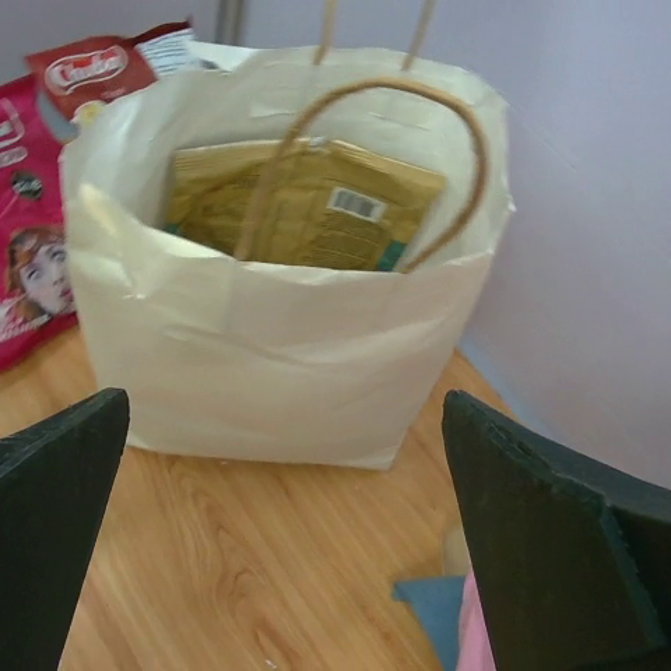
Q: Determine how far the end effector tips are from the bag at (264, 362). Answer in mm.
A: 152 mm
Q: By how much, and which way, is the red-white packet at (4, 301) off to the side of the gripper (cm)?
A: Left: 26.2 cm
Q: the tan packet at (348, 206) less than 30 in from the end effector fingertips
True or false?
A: True
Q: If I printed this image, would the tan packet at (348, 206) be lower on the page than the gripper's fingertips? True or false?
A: False
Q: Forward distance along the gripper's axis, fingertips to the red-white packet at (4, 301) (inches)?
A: 9.8 in
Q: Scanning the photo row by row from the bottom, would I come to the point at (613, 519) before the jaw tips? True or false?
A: True
